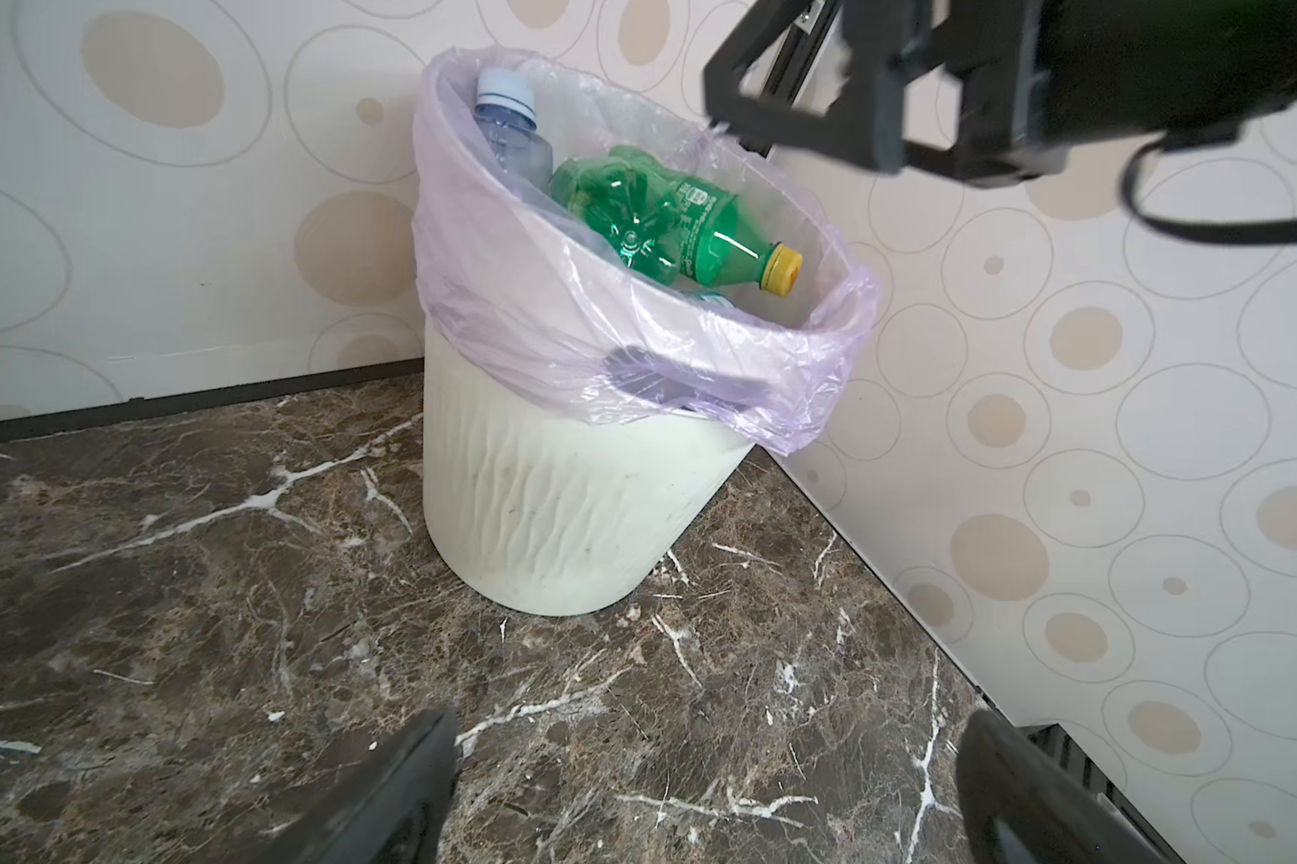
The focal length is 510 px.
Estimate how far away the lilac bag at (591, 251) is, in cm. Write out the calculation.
Real span ~ 21.7 cm
Opposite edges: (419, 172), (850, 371)
Apparent span = sqrt((850 - 419)**2 + (371 - 172)**2) = 475 px
Depth = focal length * real span / apparent span = 510 * 21.7 / 475 = 23.3 cm
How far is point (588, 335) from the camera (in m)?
0.21
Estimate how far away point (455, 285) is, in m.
0.22
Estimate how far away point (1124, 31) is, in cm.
12.5
